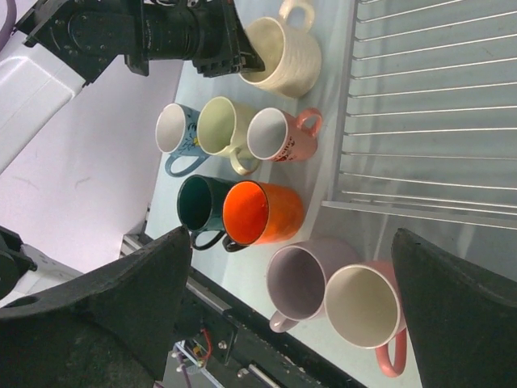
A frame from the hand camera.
[INFO] tool tip to the cream ceramic mug at x=287, y=48: 37.0 centimetres
[INFO] gap fingertips the rack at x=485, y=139: 32.1 centimetres
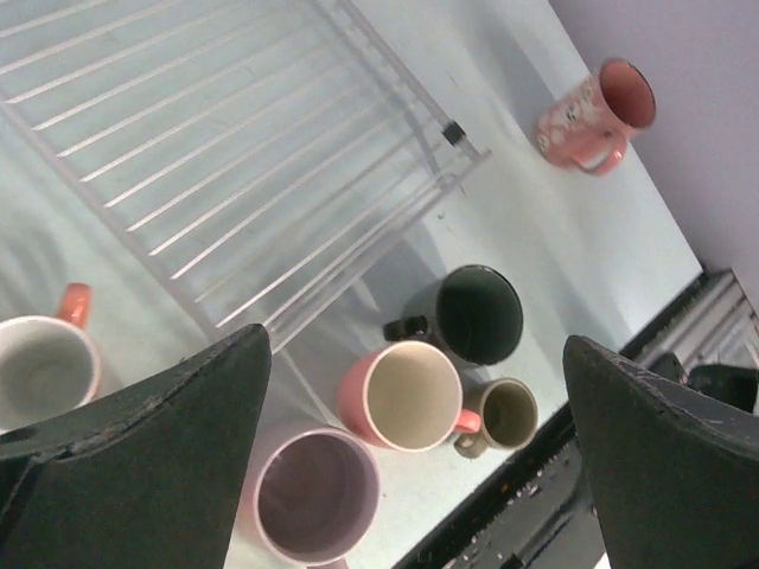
[INFO] tool tip to the cream ceramic mug at x=24, y=378: 33.7 centimetres
[INFO] gap fingertips the beige cup at x=503, y=402: 37.0 centimetres
